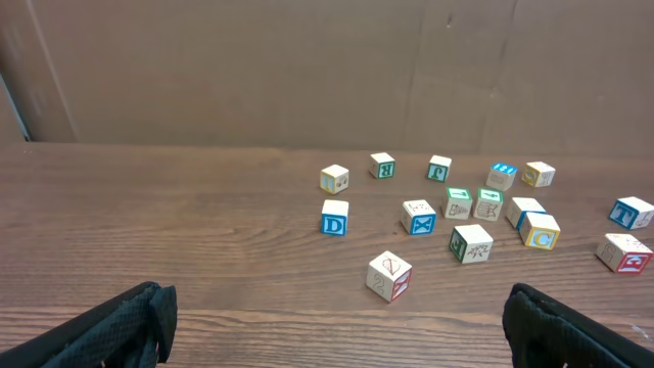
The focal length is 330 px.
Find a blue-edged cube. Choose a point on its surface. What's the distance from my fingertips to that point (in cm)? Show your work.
Where the fingertips would meet: at (324, 302), depth ≈ 9.5 cm
Blue-edged cube: at (334, 208), depth ≈ 39.9 cm
Forward = object depth − fingertip depth = 39.9 − 9.5 = 30.4 cm
Right of the fingertips ≈ 0.9 cm
Down from the fingertips ≈ -0.6 cm
Distance = √(forward² + right² + down²) = √(30.4² + 0.9² + (-0.6)²) = 30.4 cm
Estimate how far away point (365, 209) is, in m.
0.454
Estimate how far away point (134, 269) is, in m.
0.342
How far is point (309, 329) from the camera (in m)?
0.286
